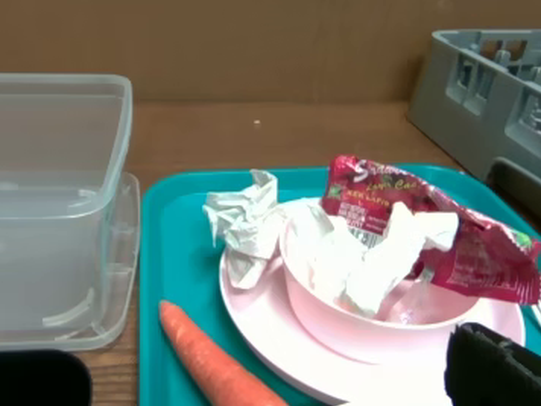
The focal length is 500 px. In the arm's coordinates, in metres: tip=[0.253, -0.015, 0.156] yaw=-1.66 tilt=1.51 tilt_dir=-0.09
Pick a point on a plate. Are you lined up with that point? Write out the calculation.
Plate: at (332, 377)
Spot straight below the gripper: below the picture
Error right in the picture ≈ 0.069 m
Error up in the picture ≈ 0.102 m
Picture right, in the arm's axes = (cos(yaw), sin(yaw)) = (cos(-1.66), sin(-1.66)) = (-0.089, -0.996)
Picture up, in the arm's axes = (-sin(yaw), cos(yaw)) = (0.996, -0.089)
Move = error right * picture right + error up * picture up = 0.069 * (-0.089, -0.996) + 0.102 * (0.996, -0.089) = (0.095, -0.078) m
New position = tip + move = (0.253, -0.015) + (0.095, -0.078) = (0.348, -0.093) m
Length of the move = sqrt(0.095^2 + (-0.078)^2) = 0.123 m
Lined up (within 0.02 m)? 0.123 >= 0.02, so no
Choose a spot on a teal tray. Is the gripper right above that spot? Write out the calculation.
Teal tray: at (180, 254)
Spot straight below the gripper: below the picture
Error right in the picture ≈ -0.018 m
Error up in the picture ≈ 0.218 m
Picture right, in the arm's axes = (cos(yaw), sin(yaw)) = (cos(-1.66), sin(-1.66)) = (-0.089, -0.996)
Picture up, in the arm's axes = (-sin(yaw), cos(yaw)) = (0.996, -0.089)
Move = error right * picture right + error up * picture up = -0.018 * (-0.089, -0.996) + 0.218 * (0.996, -0.089) = (0.219, -0.001) m
New position = tip + move = (0.253, -0.015) + (0.219, -0.001) = (0.472, -0.016) m
Length of the move = sqrt(0.219^2 + (-0.001)^2) = 0.219 m
Lined up (within 0.02 m)? 0.219 >= 0.02, so no
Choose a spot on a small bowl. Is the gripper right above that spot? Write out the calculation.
Small bowl: at (376, 341)
Spot straight below the gripper: below the picture
Error right in the picture ≈ 0.089 m
Error up in the picture ≈ 0.108 m
Picture right, in the arm's axes = (cos(yaw), sin(yaw)) = (cos(-1.66), sin(-1.66)) = (-0.089, -0.996)
Picture up, in the arm's axes = (-sin(yaw), cos(yaw)) = (0.996, -0.089)
Move = error right * picture right + error up * picture up = 0.089 * (-0.089, -0.996) + 0.108 * (0.996, -0.089) = (0.100, -0.098) m
New position = tip + move = (0.253, -0.015) + (0.100, -0.098) = (0.353, -0.113) m
Length of the move = sqrt(0.100^2 + (-0.098)^2) = 0.140 m
Lined up (within 0.02 m)? 0.140 >= 0.02, so no
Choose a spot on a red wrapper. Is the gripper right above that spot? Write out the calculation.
Red wrapper: at (488, 266)
Spot straight below the gripper: below the picture
Error right in the picture ≈ 0.153 m
Error up in the picture ≈ 0.138 m
Picture right, in the arm's axes = (cos(yaw), sin(yaw)) = (cos(-1.66), sin(-1.66)) = (-0.089, -0.996)
Picture up, in the arm's axes = (-sin(yaw), cos(yaw)) = (0.996, -0.089)
Move = error right * picture right + error up * picture up = 0.153 * (-0.089, -0.996) + 0.138 * (0.996, -0.089) = (0.124, -0.165) m
New position = tip + move = (0.253, -0.015) + (0.124, -0.165) = (0.377, -0.180) m
Length of the move = sqrt(0.124^2 + (-0.165)^2) = 0.206 m
Lined up (within 0.02 m)? 0.206 >= 0.02, so no
